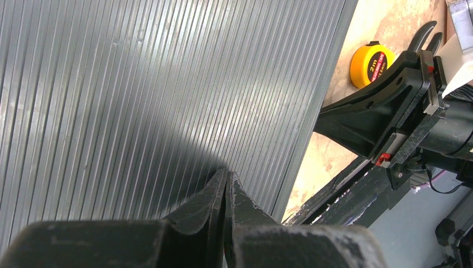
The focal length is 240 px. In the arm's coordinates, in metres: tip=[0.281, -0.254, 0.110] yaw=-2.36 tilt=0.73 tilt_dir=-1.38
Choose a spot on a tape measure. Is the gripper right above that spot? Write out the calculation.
Tape measure: pixel (373, 58)
Where the gripper would land: (226, 173)
Error right in the image ~ 0.238 m
Error up in the image ~ 0.081 m
Image right, in the arm's axes = (cos(yaw), sin(yaw)) = (cos(-2.36), sin(-2.36)) = (-0.710, -0.704)
Image up, in the arm's axes = (-sin(yaw), cos(yaw)) = (0.704, -0.710)
Move = error right * image right + error up * image up = 0.238 * (-0.710, -0.704) + 0.081 * (0.704, -0.710) = (-0.112, -0.225) m
New position = tip + move = (0.281, -0.254) + (-0.112, -0.225) = (0.169, -0.479) m
Distance to move = sqrt((-0.112)**2 + (-0.225)**2) = 0.251 m
Lined up (within 0.02 m)? 0.251 >= 0.02, so no
